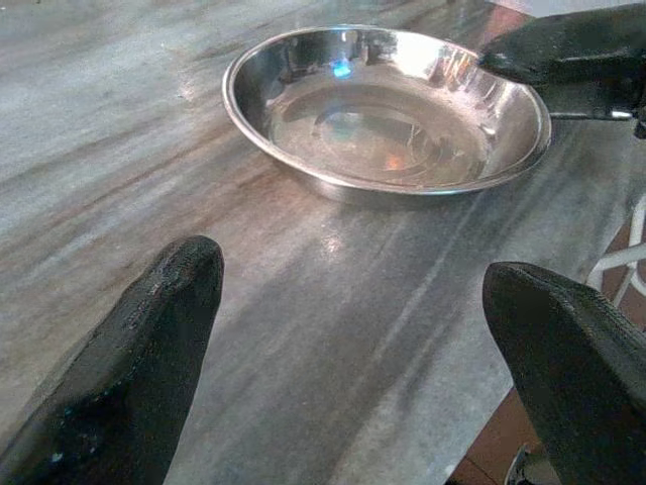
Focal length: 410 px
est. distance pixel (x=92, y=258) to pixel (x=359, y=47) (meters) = 0.20
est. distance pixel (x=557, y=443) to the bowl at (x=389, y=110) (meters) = 0.18
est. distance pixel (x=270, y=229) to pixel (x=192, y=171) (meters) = 0.05
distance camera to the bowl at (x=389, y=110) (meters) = 0.22
